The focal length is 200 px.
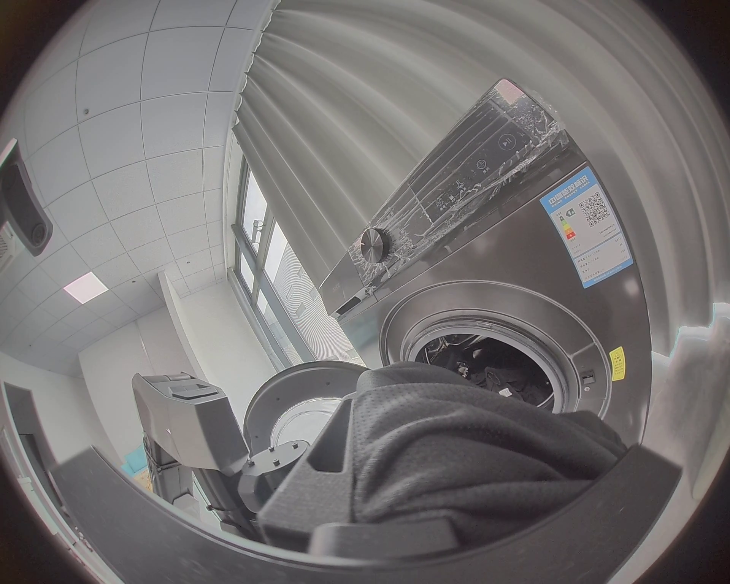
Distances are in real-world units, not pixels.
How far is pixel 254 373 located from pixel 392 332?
363.2 cm

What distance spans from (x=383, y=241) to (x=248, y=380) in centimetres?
378.1

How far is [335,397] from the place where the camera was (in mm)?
424

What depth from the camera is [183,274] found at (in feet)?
8.687

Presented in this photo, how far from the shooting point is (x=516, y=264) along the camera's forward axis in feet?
0.636

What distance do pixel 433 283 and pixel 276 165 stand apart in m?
1.332

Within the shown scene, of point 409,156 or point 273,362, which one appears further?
point 273,362

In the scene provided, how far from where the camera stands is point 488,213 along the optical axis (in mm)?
192

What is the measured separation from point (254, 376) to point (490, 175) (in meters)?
3.937

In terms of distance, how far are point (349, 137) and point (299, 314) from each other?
2.048 meters

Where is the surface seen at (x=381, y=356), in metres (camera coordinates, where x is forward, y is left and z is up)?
(0.472, -0.038, -0.159)

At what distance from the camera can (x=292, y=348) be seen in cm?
300.0

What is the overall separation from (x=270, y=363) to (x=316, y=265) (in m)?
2.959

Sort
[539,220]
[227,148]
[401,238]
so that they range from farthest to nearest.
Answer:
[227,148] > [401,238] > [539,220]

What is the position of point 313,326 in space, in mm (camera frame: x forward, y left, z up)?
(2285, 625, -414)

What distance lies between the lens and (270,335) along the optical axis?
333.9 cm

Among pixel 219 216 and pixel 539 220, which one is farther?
pixel 219 216

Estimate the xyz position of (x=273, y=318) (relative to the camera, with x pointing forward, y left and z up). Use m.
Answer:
(3.029, 1.495, -0.431)

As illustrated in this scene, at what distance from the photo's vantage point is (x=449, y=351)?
65.3 centimetres

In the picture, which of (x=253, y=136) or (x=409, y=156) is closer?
(x=409, y=156)

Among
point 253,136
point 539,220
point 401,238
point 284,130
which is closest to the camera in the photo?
point 539,220

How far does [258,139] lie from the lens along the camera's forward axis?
1.121 m

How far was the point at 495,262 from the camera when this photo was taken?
21.0cm
